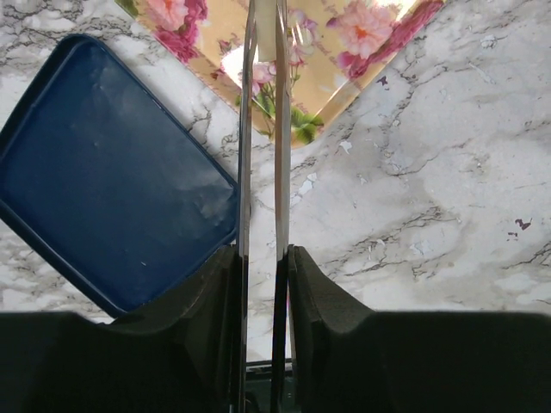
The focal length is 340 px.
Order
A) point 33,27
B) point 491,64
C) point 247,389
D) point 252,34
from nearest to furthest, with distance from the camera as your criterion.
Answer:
1. point 252,34
2. point 491,64
3. point 33,27
4. point 247,389

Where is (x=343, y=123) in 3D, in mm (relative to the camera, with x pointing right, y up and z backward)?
(44, 59, -228)

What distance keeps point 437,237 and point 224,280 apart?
192mm

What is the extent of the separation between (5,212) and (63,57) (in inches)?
6.15

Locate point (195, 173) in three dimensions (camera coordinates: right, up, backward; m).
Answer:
(-0.064, 0.029, -0.260)

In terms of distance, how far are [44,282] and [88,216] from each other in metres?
0.102

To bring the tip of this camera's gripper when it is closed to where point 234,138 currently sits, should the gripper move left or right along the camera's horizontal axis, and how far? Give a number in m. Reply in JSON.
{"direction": "left", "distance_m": 0.025}

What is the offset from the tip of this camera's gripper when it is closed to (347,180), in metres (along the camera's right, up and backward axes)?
(0.056, 0.040, -0.092)

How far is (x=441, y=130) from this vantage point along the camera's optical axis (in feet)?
0.717

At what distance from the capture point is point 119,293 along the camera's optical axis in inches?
12.45

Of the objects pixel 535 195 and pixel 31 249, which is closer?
pixel 535 195

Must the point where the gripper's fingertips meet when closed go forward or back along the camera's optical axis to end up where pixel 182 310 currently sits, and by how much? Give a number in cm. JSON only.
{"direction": "back", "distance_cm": 7.1}

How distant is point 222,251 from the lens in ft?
0.434

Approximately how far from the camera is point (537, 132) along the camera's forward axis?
8.23 inches

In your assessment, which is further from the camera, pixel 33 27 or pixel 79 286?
pixel 79 286

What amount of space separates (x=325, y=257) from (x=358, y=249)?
2.6 centimetres

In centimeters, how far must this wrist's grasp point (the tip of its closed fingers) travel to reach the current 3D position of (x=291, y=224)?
11.4

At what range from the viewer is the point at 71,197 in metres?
0.289

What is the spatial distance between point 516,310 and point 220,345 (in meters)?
0.254

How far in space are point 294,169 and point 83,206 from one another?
7.36 inches

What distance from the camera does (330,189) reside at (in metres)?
0.246

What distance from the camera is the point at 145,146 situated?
260 millimetres

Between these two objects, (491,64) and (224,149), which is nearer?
(491,64)

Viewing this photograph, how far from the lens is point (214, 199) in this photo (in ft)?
0.865

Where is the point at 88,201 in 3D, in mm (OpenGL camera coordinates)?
(-163, 7, -287)

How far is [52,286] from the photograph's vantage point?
0.332m

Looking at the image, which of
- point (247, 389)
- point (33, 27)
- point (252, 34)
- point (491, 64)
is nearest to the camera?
point (252, 34)
